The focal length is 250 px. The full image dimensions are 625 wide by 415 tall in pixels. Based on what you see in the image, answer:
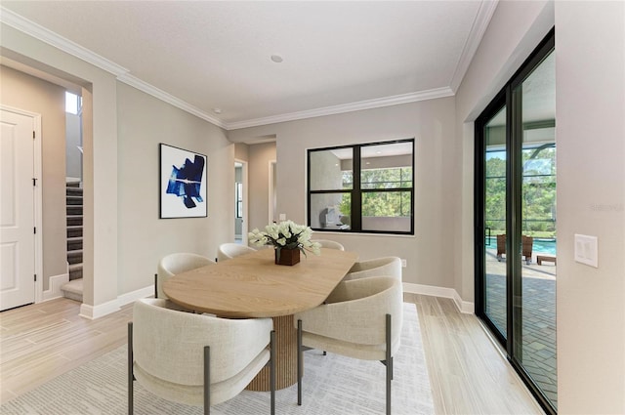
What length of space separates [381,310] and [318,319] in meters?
0.35

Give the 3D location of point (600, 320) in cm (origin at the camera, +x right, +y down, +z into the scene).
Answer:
(107, 42, 93)

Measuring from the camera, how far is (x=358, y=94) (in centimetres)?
345

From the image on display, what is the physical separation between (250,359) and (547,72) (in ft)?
7.73

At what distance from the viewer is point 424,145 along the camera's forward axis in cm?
344

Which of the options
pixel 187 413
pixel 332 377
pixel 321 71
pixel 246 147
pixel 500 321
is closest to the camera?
pixel 187 413

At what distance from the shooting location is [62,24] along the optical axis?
2180 millimetres

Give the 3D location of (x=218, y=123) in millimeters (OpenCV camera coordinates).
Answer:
(-1697, -1513, 4516)

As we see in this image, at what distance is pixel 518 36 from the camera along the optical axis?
1.52 meters

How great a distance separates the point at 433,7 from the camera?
1.95 m

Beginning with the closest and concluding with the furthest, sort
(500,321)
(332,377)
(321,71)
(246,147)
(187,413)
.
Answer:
(187,413), (332,377), (500,321), (321,71), (246,147)

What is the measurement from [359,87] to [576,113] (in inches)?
100

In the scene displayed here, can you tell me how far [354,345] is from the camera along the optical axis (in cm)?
139

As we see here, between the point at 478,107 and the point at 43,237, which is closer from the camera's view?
the point at 478,107

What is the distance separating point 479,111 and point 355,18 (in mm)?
1581

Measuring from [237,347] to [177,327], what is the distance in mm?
260

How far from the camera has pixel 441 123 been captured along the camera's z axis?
3.34 meters

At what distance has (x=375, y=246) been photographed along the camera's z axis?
374 cm

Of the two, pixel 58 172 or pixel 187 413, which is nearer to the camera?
pixel 187 413

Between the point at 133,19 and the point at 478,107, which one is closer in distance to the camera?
the point at 133,19

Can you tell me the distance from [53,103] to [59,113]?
0.13 meters

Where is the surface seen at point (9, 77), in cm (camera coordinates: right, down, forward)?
(-352, -151, 291)

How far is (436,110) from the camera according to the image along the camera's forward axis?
337 cm
